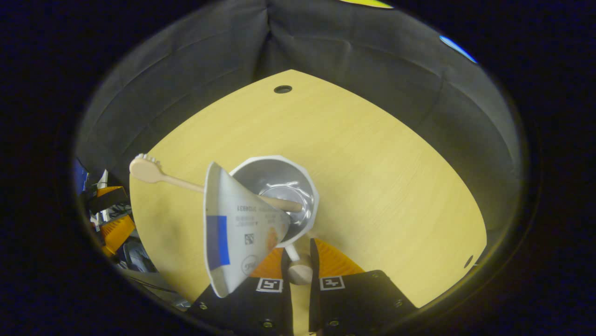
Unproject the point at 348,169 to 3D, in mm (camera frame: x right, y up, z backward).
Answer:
(94, 5, -274)

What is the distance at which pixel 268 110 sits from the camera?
369mm

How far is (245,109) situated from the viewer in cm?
38.0

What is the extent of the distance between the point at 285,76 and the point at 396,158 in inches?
20.00

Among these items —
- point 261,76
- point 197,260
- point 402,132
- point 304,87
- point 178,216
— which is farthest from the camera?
point 261,76

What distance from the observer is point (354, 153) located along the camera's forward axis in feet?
0.95

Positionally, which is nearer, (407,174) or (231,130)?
(407,174)

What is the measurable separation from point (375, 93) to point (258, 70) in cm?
74.9

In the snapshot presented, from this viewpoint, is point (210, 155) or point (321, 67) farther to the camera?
point (321, 67)

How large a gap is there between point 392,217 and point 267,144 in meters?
0.30

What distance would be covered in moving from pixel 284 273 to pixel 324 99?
17.52 inches

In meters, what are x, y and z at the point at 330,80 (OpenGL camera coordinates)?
(0.124, 0.409, -0.477)

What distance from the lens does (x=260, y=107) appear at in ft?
1.25

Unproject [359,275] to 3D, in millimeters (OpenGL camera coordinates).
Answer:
(37, -71, -64)

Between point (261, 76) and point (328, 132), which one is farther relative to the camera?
point (261, 76)

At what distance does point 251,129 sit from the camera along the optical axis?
0.34 metres

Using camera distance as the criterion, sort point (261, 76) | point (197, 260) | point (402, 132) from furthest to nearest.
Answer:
point (261, 76) → point (402, 132) → point (197, 260)

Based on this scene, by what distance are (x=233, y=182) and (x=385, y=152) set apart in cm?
31.8

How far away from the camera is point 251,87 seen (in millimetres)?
442

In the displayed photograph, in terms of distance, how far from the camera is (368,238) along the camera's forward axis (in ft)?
0.68

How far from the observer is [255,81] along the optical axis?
0.76 meters

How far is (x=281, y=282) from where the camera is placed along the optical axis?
6.5 centimetres

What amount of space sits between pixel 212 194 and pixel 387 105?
507 mm
